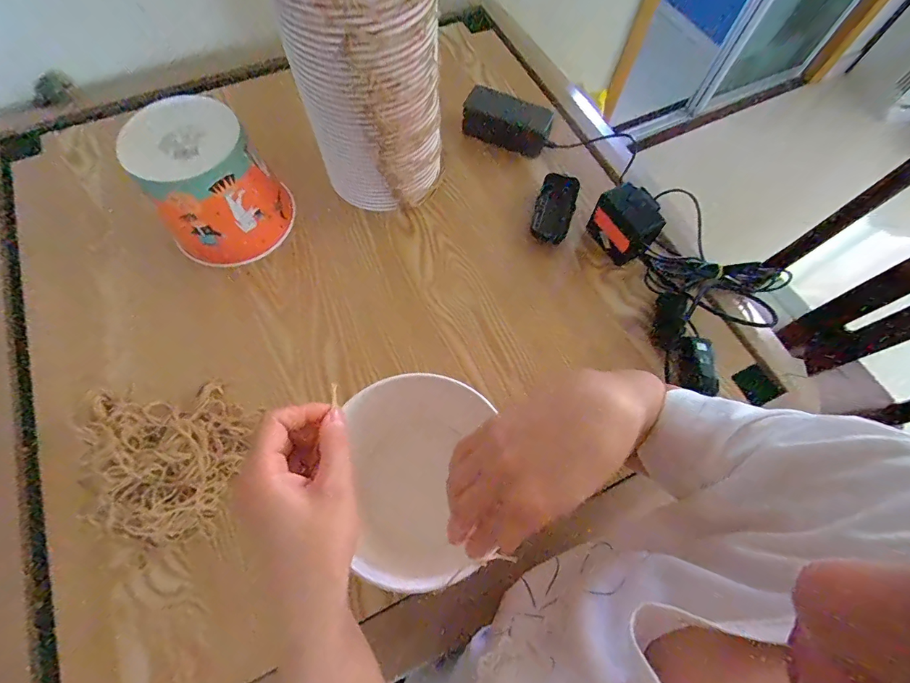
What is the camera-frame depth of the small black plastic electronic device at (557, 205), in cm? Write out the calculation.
Opposite edges: (564, 174), (545, 243)
Physical span across the view ≈ 10.2 cm
Apparent span = √((564 - 545)² + (243 - 174)²) = 72 px
Focal length ≈ 410 px
Depth = focal length · physical span / apparent span = 410 · 10.2 / 72 = 58.1 cm
